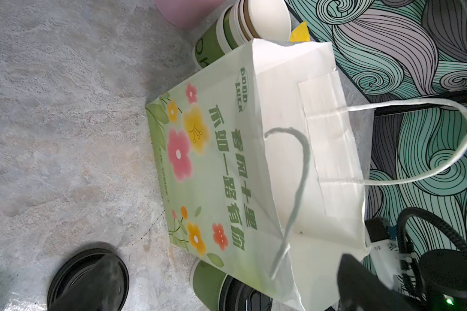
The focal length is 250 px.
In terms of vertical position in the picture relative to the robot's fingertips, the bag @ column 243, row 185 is further up.
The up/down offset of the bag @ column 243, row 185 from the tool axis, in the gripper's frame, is 6.3 cm down.
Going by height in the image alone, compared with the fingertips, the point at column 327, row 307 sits lower.
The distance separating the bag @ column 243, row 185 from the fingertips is 13.1 cm.
